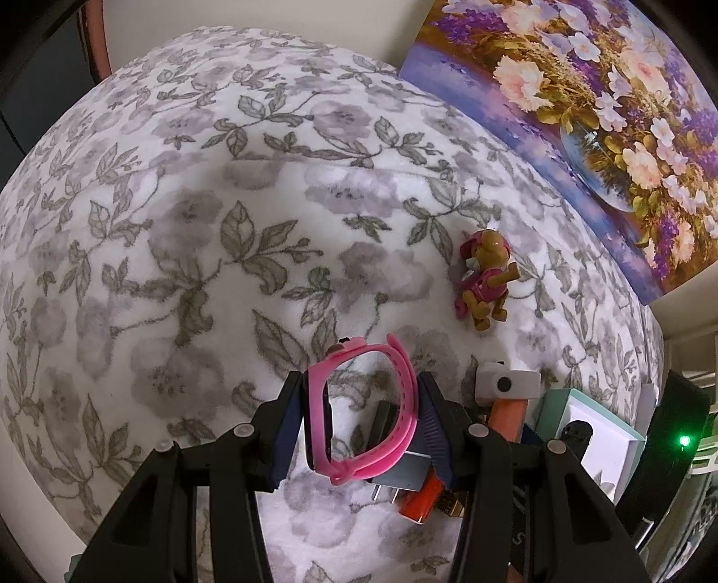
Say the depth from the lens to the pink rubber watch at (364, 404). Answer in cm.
17.4
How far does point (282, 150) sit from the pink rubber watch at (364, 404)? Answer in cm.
22.0
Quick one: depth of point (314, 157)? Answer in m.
0.216
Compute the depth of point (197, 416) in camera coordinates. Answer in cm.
14.6
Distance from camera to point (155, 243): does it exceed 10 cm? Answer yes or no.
Yes
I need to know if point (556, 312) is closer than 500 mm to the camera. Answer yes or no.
Yes
